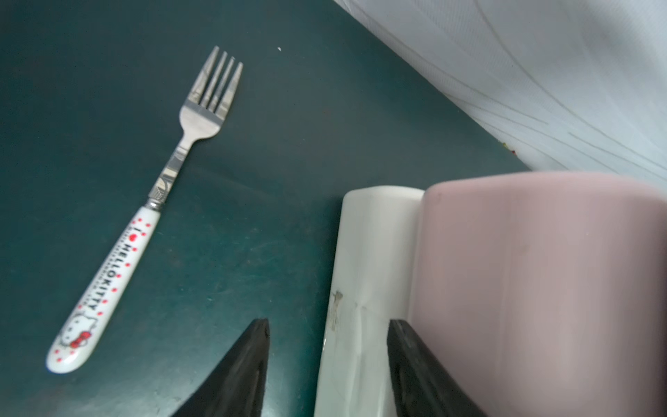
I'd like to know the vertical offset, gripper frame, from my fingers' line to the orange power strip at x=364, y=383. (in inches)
no orange power strip in this image
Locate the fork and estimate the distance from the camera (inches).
x=202, y=119, 6.1 inches
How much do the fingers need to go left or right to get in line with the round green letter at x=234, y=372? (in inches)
can't see any round green letter
